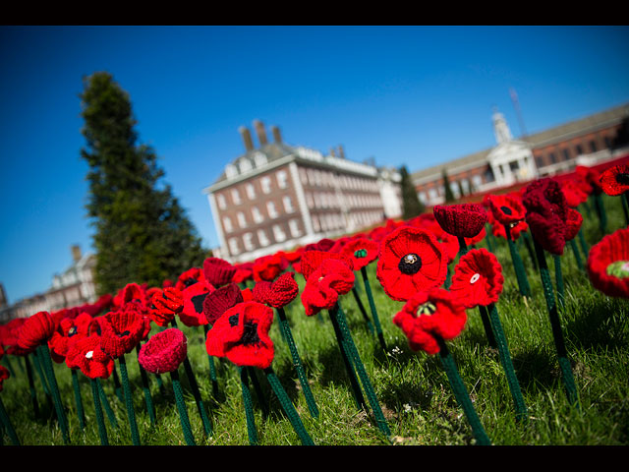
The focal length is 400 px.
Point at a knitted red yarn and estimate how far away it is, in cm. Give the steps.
Position in the image: (430, 319)
Opposite edges: (403, 331), (462, 305)
Span in pixels = sqrt((462 - 403)**2 + (331 - 305)**2) = 64 px
Real span ~ 8.1 cm
Depth = focal length * real span / span in pixels = 400 * 8.1 / 64 = 50.6 cm
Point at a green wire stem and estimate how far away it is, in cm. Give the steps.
Position in the image: (461, 393)
Opposite edges: (434, 334), (485, 444)
Span in pixels = sqrt((485 - 434)**2 + (444 - 334)**2) = 121 px
Real span ~ 16.3 cm
Depth = focal length * real span / span in pixels = 400 * 16.3 / 121 = 53.9 cm
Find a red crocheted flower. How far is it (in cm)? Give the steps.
Position in the image: (546, 213)
Opposite edges: (540, 179), (555, 254)
Span in pixels = sqrt((555 - 540)**2 + (254 - 179)**2) = 76 px
Real span ~ 10.6 cm
Depth = focal length * real span / span in pixels = 400 * 10.6 / 76 = 55.8 cm
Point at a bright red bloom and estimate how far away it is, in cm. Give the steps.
Position in the image: (410, 263)
Opposite edges: (384, 291), (433, 235)
Span in pixels = sqrt((433 - 384)**2 + (291 - 235)**2) = 74 px
Real span ~ 11.8 cm
Depth = focal length * real span / span in pixels = 400 * 11.8 / 74 = 63.8 cm
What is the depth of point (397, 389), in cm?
87.2
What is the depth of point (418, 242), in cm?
62.4
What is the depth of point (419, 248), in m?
0.628
